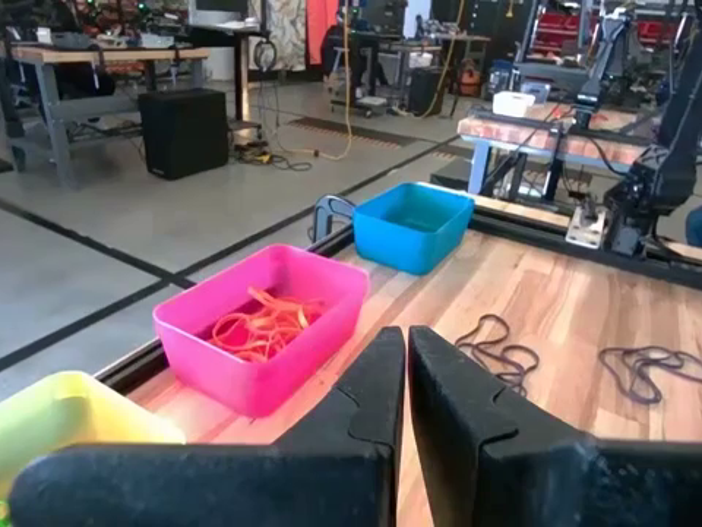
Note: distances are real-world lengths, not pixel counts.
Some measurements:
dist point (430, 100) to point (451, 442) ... 6.12 metres
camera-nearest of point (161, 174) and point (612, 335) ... Point (612, 335)
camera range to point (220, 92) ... 3.57 metres
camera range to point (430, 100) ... 5.76 metres
